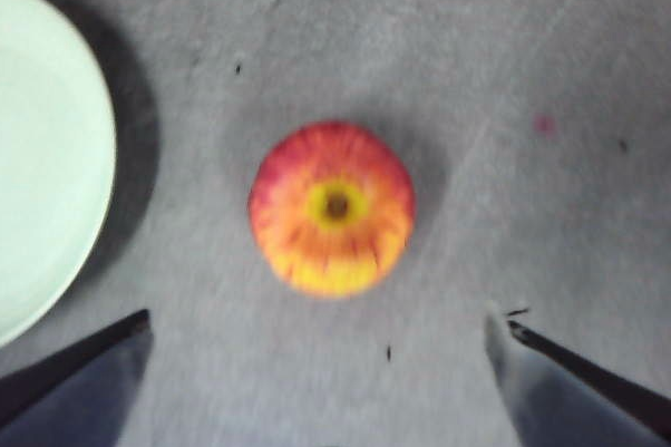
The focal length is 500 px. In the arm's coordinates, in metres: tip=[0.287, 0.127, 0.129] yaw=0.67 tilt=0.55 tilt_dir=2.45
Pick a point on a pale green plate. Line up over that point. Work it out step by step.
Pale green plate: at (38, 142)
Where the gripper would land: (350, 318)
Gap right in the image: about -0.170 m
Gap up in the image: about 0.093 m
Image right, in the arm's axes = (cos(yaw), sin(yaw)) = (cos(0.67), sin(0.67)) = (0.784, 0.621)
Image up, in the arm's axes = (-sin(yaw), cos(yaw)) = (-0.621, 0.784)
Move = gap right * image right + gap up * image up = -0.170 * (0.784, 0.621) + 0.093 * (-0.621, 0.784) = (-0.191, -0.033) m
Goal = tip + move = (0.287, 0.127) + (-0.191, -0.033) = (0.096, 0.094) m
Distance to move = sqrt((-0.191)^2 + (-0.033)^2) = 0.194 m
Lined up before moving (within 0.02 m)? 0.194 >= 0.02, so no
